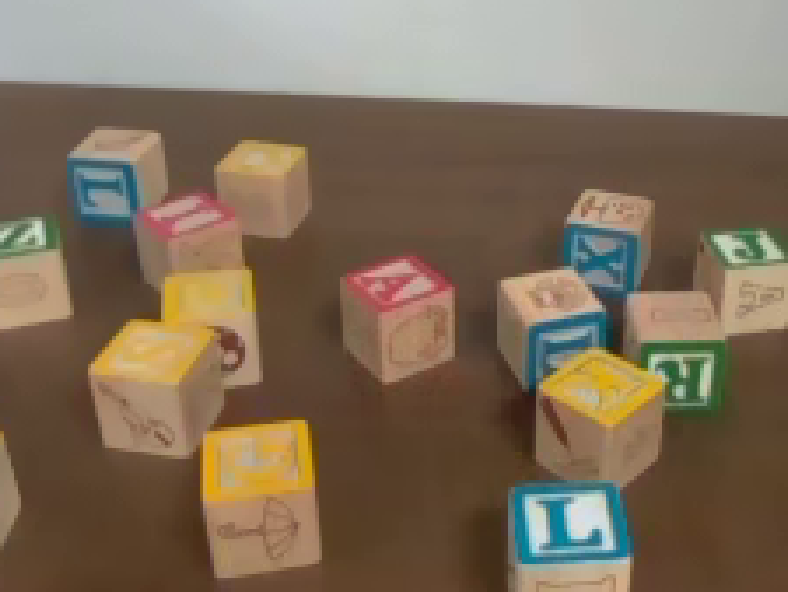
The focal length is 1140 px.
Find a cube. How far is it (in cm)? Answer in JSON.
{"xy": [565, 516], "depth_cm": 31.0}
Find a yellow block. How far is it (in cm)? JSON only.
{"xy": [257, 464], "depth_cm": 32.4}
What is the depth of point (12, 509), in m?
0.341
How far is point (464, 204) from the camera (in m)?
0.536
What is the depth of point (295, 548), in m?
0.327
